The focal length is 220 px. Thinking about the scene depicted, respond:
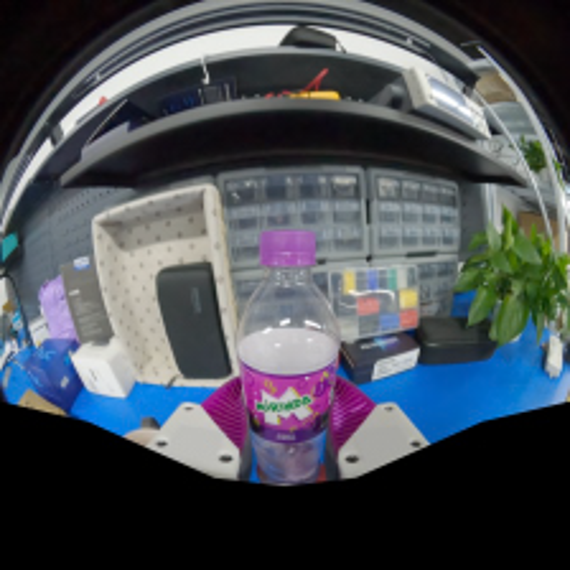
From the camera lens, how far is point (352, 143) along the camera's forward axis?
40.3 centimetres

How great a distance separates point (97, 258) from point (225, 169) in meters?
0.373

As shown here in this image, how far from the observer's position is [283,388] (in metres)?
0.097

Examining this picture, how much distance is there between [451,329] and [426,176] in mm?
333

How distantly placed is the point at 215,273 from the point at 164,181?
39.1 centimetres

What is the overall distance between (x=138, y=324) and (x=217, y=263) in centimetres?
27.0

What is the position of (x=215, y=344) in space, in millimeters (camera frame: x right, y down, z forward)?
(-117, 101, 348)

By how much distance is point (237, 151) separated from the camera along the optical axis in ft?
1.464

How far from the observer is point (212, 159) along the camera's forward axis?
47.0 centimetres

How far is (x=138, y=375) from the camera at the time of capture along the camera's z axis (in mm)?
363

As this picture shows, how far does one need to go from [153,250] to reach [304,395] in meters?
0.392

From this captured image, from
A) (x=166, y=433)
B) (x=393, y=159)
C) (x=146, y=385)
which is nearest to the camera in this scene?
(x=166, y=433)

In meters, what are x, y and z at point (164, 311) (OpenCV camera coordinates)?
(-0.197, 0.045, 0.322)

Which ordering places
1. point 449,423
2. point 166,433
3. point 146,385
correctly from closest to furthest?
point 166,433 < point 449,423 < point 146,385

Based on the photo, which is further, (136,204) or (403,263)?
(403,263)

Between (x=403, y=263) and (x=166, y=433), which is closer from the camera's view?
(x=166, y=433)

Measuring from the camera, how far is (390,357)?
0.342m

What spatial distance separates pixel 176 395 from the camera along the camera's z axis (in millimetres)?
343

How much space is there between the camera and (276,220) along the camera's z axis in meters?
0.396

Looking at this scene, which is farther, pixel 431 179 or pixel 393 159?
pixel 393 159

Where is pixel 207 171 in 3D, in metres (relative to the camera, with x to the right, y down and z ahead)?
(-0.202, -0.289, 0.496)

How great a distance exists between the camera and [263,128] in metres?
0.295

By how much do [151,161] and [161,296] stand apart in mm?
293
